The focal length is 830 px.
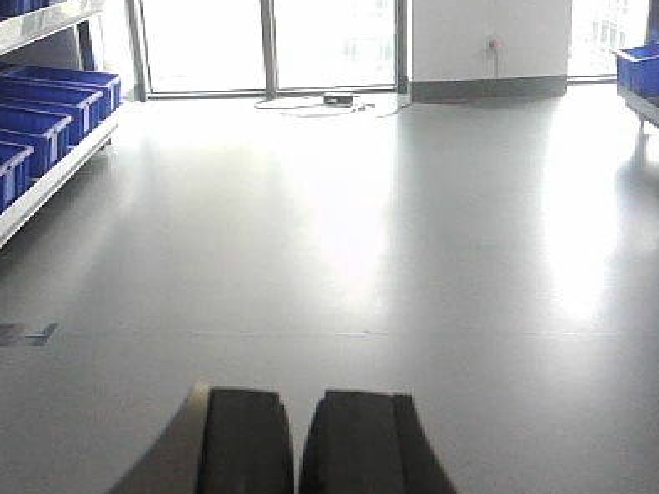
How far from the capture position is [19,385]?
199.1 cm

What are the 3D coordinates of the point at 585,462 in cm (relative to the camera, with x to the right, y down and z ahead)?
(49.9, 42.2, 165.5)

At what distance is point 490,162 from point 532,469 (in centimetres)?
210.2

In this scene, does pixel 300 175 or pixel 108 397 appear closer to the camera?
pixel 108 397

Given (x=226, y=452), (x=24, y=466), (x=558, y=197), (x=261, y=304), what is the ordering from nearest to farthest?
(x=226, y=452) → (x=24, y=466) → (x=261, y=304) → (x=558, y=197)

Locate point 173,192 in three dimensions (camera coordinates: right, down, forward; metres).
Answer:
(-0.642, -0.228, 3.410)

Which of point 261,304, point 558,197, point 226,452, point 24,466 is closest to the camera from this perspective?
point 226,452

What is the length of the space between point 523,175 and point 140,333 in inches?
70.29

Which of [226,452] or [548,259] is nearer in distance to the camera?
[226,452]

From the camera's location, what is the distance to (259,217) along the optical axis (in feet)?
10.075

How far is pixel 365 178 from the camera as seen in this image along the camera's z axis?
3.421 meters

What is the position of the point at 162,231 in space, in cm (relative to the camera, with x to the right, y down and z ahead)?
(-60.1, -5.9, 296.0)

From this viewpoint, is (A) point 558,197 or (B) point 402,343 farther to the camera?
(A) point 558,197

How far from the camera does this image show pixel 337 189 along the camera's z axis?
10.835 ft

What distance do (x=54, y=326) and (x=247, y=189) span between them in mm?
1269

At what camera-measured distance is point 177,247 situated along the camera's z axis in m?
2.798

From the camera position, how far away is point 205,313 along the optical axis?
2.339 meters

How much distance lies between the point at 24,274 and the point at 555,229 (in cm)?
173.9

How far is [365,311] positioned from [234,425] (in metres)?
2.198

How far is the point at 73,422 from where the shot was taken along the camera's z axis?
6.061ft

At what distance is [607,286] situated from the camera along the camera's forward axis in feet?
7.991

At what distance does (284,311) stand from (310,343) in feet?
0.682

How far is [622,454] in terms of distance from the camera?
1.668 meters
